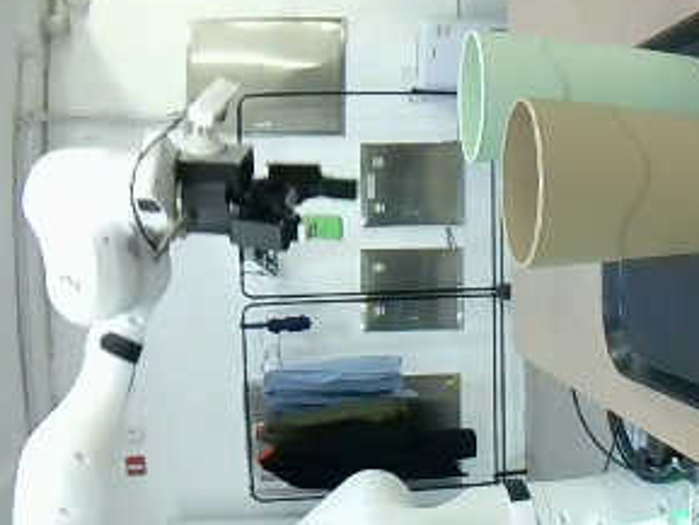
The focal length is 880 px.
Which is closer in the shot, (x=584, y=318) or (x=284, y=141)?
(x=584, y=318)

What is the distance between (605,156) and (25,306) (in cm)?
419.2

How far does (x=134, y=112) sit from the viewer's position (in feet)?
15.21

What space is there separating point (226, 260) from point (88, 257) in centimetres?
382.5

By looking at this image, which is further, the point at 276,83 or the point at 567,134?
the point at 276,83

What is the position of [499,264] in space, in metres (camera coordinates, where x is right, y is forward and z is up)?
(0.778, 4.546, -0.010)

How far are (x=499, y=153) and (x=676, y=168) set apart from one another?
0.529 feet

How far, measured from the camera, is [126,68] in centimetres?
464.7

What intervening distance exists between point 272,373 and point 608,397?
3788 mm

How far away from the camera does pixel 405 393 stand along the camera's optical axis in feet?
14.67

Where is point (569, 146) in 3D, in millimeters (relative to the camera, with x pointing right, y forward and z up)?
(100, 393, 54)

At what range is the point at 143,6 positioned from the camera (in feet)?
15.35

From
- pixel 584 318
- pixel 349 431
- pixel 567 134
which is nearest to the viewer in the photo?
pixel 567 134

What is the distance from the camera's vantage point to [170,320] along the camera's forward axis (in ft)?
15.07

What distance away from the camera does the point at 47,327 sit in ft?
14.55

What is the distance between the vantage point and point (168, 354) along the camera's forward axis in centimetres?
458.8

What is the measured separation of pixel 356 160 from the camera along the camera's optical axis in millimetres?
4646

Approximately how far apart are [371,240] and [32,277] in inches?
68.95

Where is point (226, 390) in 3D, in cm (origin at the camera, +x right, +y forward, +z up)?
(-65.8, 458.7, -66.2)

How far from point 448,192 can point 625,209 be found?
4248 mm

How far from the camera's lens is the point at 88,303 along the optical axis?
0.83 meters

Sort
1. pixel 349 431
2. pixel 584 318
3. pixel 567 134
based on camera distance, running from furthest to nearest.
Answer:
pixel 349 431, pixel 584 318, pixel 567 134

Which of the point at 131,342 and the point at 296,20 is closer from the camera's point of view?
the point at 131,342
